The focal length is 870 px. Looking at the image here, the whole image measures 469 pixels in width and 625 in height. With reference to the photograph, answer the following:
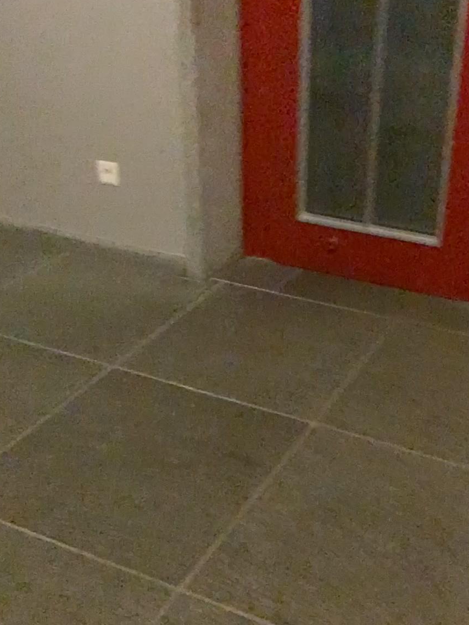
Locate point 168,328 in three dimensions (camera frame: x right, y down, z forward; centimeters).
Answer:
(-22, 5, 289)

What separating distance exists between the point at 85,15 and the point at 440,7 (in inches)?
46.5

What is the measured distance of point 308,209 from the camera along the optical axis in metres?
3.21

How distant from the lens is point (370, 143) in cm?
298

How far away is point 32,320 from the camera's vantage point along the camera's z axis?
2957mm

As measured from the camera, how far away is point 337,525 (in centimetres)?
202

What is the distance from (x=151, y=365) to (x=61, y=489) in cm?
61

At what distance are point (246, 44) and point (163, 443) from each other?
1.46 m

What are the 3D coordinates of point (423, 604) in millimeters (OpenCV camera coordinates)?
(394, 608, 1792)

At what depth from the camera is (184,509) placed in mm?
2081

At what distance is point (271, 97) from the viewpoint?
10.1ft

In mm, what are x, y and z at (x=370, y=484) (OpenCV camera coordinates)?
(337, 429, 2149)

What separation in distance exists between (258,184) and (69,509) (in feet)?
5.13

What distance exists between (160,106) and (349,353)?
3.52 ft

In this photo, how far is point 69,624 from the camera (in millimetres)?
1769

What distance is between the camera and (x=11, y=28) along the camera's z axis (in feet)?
10.4

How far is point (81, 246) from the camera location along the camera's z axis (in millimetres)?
3450
